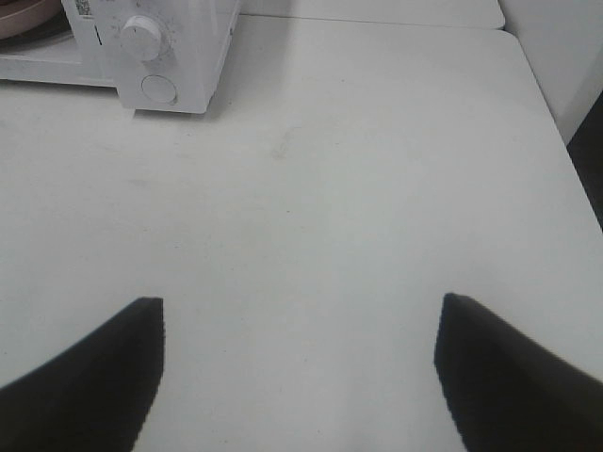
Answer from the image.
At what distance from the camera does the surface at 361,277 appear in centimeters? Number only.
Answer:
40.9
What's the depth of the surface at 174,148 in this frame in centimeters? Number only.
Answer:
50.7
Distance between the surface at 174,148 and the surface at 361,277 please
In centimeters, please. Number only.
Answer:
24.6
